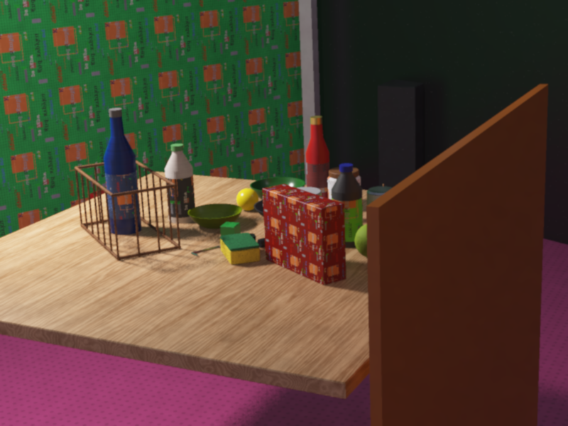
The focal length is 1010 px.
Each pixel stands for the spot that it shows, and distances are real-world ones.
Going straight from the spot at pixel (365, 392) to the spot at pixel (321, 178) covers 1.04 metres.
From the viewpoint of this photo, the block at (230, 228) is 2.36 metres away.
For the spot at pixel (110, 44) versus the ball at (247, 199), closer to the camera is the ball at (247, 199).
